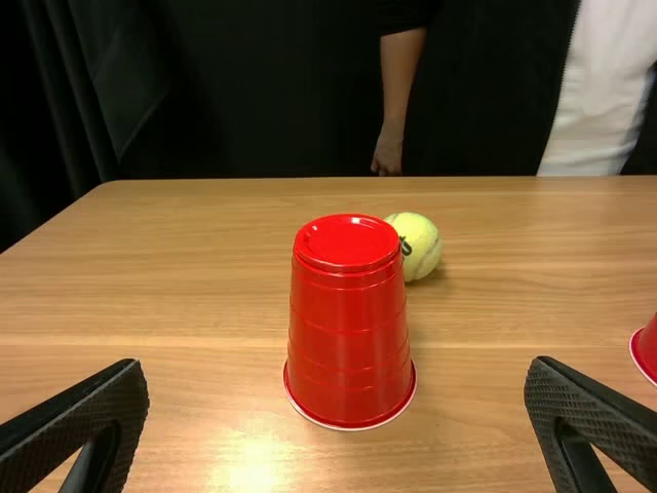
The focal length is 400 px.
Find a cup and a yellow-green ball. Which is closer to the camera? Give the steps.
Cup: pixel (350, 370), depth ≈ 23.4 cm
Yellow-green ball: pixel (418, 233), depth ≈ 35.4 cm
Depths: 23.4 < 35.4
Answer: cup
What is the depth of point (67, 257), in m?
0.443
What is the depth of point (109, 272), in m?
0.415
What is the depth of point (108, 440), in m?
0.067
